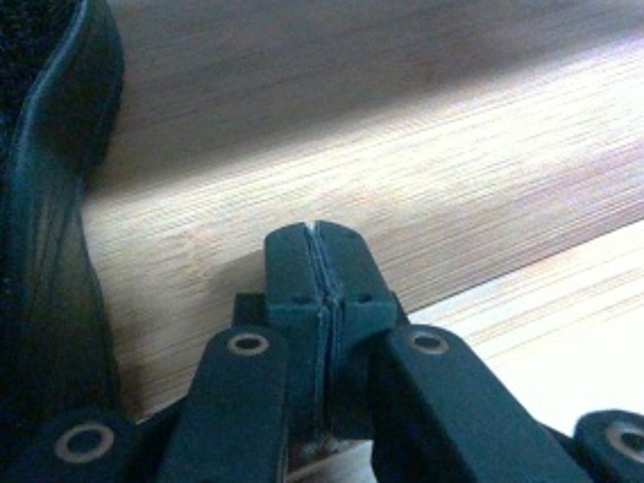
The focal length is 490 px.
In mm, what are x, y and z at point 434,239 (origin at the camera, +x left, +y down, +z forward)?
(-28, 0, 127)

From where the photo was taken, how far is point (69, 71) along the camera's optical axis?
0.098 m

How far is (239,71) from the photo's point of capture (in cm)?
15.8

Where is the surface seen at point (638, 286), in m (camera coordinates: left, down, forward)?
(-0.074, 0.011, 0.125)

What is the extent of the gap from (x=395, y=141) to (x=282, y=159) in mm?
33

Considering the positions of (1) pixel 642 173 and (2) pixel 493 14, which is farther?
(2) pixel 493 14

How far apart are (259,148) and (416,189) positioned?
0.045 m

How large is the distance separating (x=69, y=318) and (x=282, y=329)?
3.9cm

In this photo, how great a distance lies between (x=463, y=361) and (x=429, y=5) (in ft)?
0.503

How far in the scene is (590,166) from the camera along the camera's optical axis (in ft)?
0.476

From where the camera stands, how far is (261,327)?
75mm

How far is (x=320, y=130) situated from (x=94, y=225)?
69mm

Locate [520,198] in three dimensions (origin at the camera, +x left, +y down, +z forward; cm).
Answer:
(-5.2, -1.1, 13.7)

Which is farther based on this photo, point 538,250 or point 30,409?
point 538,250

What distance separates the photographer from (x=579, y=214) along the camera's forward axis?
0.445 feet

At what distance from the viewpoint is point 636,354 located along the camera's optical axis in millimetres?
117

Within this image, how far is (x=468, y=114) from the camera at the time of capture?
0.154m

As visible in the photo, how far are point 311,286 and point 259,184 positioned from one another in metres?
0.059

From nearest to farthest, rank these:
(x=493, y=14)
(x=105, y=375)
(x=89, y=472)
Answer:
1. (x=89, y=472)
2. (x=105, y=375)
3. (x=493, y=14)

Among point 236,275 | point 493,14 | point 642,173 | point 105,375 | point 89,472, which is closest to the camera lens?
point 89,472

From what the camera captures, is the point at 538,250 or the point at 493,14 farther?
the point at 493,14

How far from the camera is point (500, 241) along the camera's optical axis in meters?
0.129

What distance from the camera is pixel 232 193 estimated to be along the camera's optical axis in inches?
5.13
